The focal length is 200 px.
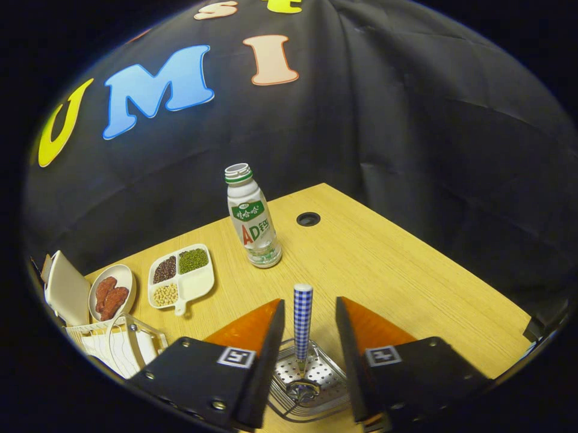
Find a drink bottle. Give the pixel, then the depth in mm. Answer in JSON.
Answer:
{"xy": [253, 219], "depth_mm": 287}

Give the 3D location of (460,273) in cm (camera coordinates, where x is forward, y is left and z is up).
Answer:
(23.1, -29.3, -11.3)

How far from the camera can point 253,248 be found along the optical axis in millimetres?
318

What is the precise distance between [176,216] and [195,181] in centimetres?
13.9

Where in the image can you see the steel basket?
(316,378)

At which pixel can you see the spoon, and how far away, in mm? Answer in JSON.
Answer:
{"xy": [301, 325], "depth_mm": 114}

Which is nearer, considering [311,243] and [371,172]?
[311,243]

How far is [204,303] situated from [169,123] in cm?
53.1

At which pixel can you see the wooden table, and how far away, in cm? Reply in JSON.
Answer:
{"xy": [404, 271], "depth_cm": 28.1}

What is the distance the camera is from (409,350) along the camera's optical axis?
52 mm

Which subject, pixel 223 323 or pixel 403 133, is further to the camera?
pixel 403 133

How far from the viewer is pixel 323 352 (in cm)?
17.5

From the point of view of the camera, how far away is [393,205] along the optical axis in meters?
0.718

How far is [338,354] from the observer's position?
0.182m

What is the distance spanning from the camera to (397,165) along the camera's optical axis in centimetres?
62.6

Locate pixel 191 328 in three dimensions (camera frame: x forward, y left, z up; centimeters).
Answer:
(24.3, 16.7, -20.5)

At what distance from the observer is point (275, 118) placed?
0.575 meters

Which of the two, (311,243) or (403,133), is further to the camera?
(403,133)

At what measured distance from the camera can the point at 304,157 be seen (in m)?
0.689

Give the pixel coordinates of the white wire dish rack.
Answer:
(115, 343)

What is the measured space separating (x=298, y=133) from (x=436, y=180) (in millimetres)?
514
